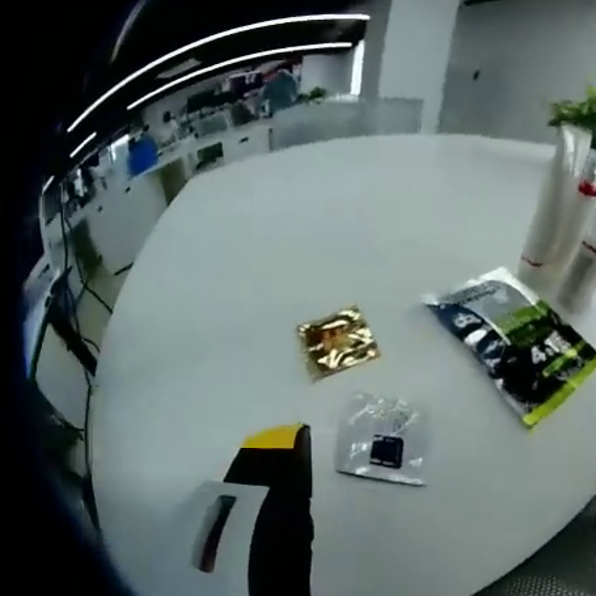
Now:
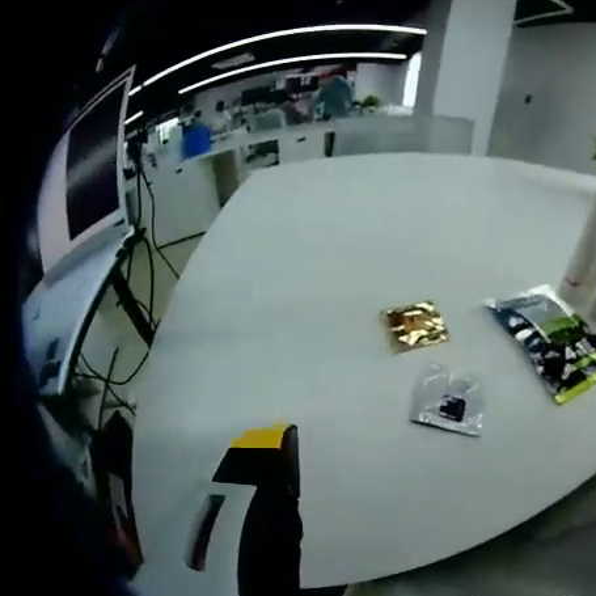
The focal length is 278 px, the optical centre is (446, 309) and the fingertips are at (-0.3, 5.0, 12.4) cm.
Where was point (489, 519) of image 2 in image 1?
[450, 585]
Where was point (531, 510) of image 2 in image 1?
[502, 568]
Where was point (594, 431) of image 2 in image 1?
[575, 457]
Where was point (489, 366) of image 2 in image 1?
[433, 384]
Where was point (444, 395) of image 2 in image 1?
[374, 435]
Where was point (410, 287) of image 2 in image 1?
[340, 292]
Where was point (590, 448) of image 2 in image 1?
[572, 480]
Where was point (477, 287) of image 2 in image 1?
[418, 281]
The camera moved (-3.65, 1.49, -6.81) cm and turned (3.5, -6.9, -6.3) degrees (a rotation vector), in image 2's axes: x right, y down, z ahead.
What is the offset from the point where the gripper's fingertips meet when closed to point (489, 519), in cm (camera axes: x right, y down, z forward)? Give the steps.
In image 1: (450, 585)
Lens distortion: too large to triangulate
Depth ~ 16.4 cm
Right of the camera ~ 3.2 cm
Down from the camera ~ 15.9 cm
From the fingertips = (right, down, depth) - fingertips = (3.2, 15.9, 16.4) - (-0.3, 5.0, 12.4) = (3.5, 10.9, 4.0) cm
Would the fingertips close on that exact spot? no
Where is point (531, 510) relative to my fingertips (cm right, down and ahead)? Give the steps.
In image 1: (502, 568)
Lens distortion: too large to triangulate
Depth ~ 17.0 cm
Right of the camera ~ 6.7 cm
Down from the camera ~ 15.9 cm
From the fingertips = (right, down, depth) - fingertips = (6.7, 15.9, 17.0) - (-0.3, 5.0, 12.4) = (7.0, 10.9, 4.6) cm
Would the fingertips close on that exact spot? no
